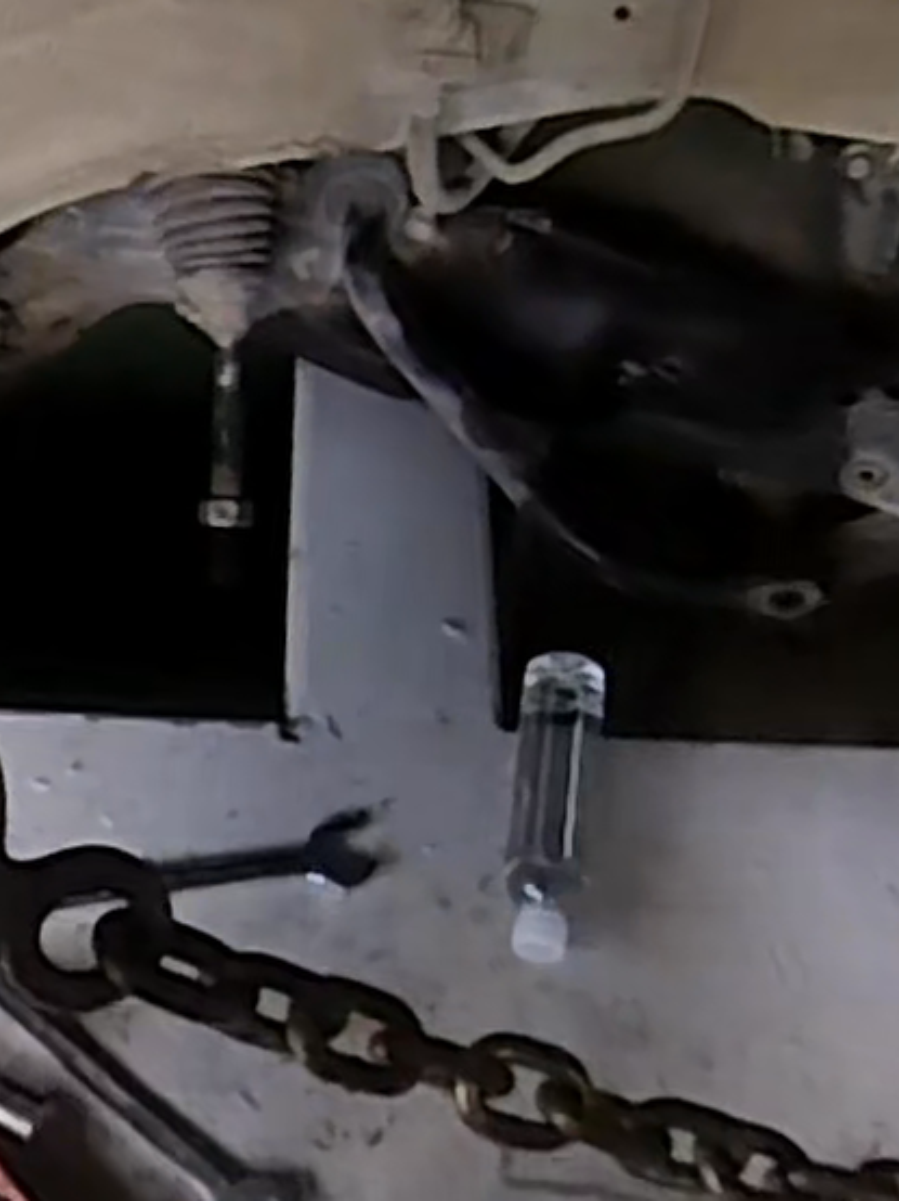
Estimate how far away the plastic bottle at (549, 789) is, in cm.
100.4
